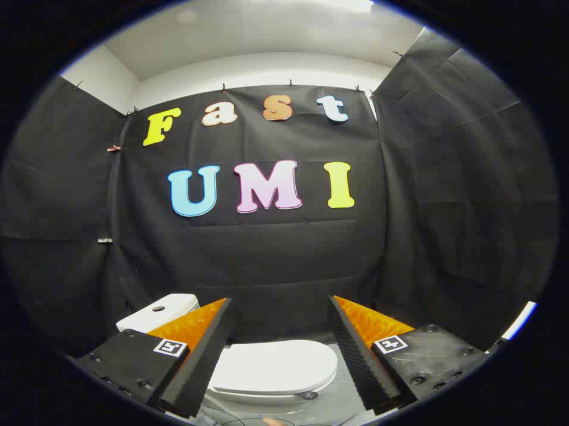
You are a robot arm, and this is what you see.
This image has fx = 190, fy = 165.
Prompt: Where along the depth axis is point <365, 303>, counting from the camera?
Response: about 107.4 cm

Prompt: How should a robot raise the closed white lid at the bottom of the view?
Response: Slip a finger under its free edge and lift it gently so it pivots on its hinge.

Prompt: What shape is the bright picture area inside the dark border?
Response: It is roughly a wide oval, cut off at the top and bottom.

Prompt: What depth does the camera see point <342, 276> at?
Response: about 105.8 cm

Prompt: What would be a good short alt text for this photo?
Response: Robot gripper facing a toilet and colourful letters

Prompt: Which is closer to the camera if you compare point <334, 136> and point <424, 168>?
Response: point <424, 168>

Prompt: Is the white cistern seen at <157, 312> nearer to the point the photo was taken from than the booth seen at <276, 260>?
Response: yes

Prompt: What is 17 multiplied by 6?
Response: 102

